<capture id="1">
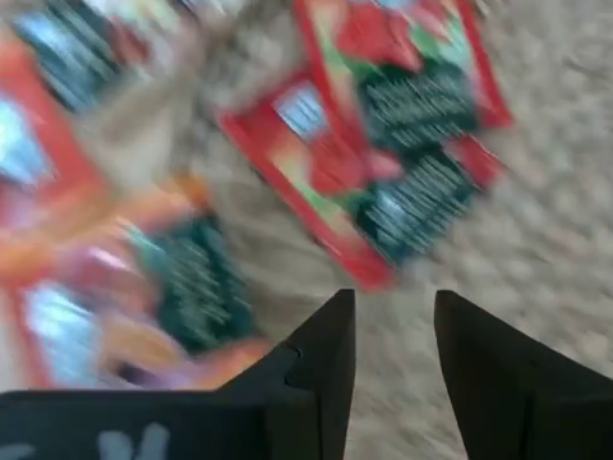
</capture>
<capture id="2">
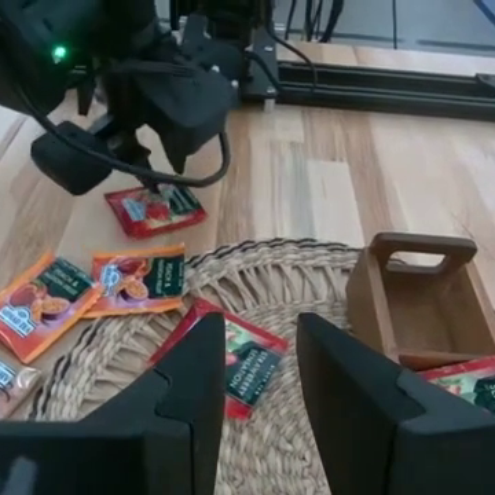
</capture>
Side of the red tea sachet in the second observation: left.
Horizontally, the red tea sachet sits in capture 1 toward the right.
